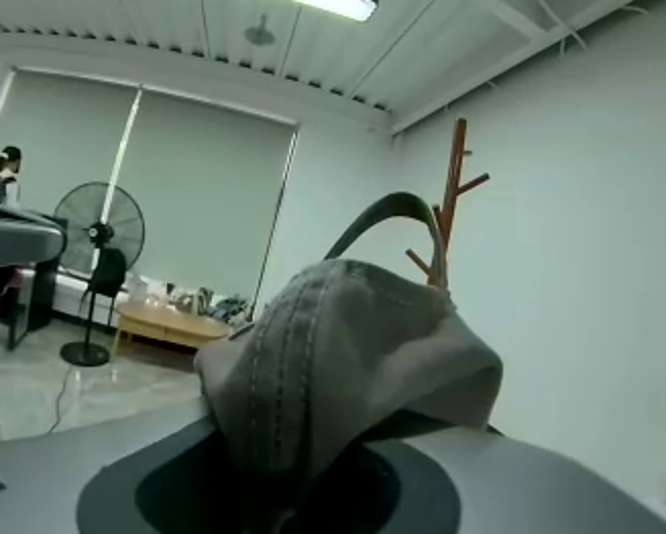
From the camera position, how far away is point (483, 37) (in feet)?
5.416

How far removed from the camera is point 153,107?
259.9 cm

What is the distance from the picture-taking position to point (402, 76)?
92.51 inches

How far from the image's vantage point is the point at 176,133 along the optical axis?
270.4cm

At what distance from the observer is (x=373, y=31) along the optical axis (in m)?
1.840

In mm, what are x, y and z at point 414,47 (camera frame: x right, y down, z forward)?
(646, -1577, 1937)

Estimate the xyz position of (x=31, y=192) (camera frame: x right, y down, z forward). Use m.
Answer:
(-3.139, -0.716, 2.274)

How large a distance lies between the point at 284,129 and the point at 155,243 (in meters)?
1.796

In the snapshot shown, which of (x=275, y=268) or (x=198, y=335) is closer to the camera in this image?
(x=198, y=335)

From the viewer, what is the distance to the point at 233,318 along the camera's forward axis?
113.12 inches

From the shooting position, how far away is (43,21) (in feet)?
5.462

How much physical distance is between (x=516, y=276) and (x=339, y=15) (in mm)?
1988

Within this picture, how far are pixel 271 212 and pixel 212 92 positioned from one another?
138.0cm

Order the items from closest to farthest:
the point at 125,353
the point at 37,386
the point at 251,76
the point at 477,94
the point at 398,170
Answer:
the point at 37,386 < the point at 477,94 < the point at 125,353 < the point at 251,76 < the point at 398,170

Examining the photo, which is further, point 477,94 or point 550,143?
point 477,94

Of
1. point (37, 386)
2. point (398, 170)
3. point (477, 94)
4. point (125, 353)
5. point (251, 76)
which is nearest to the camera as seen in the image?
point (37, 386)

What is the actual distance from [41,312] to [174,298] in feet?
4.148

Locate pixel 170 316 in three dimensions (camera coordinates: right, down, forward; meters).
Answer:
(-1.420, 0.468, 2.492)

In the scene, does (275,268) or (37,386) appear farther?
(275,268)

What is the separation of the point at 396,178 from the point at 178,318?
2553mm

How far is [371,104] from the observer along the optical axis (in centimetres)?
298.3

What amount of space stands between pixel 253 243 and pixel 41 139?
103.79 inches

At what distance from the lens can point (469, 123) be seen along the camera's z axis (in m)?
2.170
